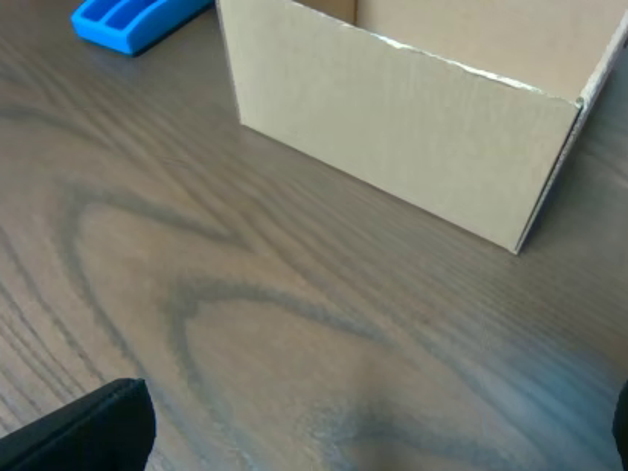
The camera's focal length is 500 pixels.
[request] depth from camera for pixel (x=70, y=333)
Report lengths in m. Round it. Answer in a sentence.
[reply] In this image, the depth of pixel (x=70, y=333) is roughly 0.24 m.
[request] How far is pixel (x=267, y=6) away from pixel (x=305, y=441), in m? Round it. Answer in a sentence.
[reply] A string stretched from pixel (x=267, y=6) to pixel (x=305, y=441) would measure 0.20 m.
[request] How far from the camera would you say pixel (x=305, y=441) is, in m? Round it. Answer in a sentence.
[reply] From where the picture was taken, pixel (x=305, y=441) is about 0.20 m away.
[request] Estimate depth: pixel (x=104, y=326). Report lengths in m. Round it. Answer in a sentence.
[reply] Pixel (x=104, y=326) has a depth from the camera of 0.24 m.
